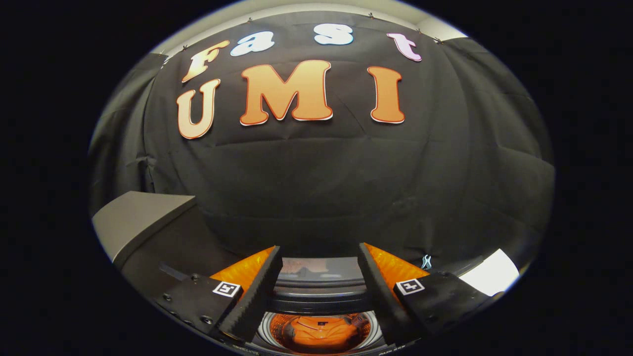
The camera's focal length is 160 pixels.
The spot at pixel column 287, row 248 lies at roughly 76 cm from the camera.
The distance from the camera to the spot at pixel column 223, row 84 is 51 cm.
Comparing the spot at pixel column 401, row 112 with the spot at pixel column 427, row 189, the nearer to the camera is the spot at pixel column 401, row 112.
Relative to the camera, the spot at pixel column 284, row 95 sits at a depth of 54 cm.
The range from the camera to the spot at pixel column 369, row 129 is 59 cm.
The real-world distance between the spot at pixel column 284, row 95 and the spot at pixel column 401, row 112 is approximately 50 cm.
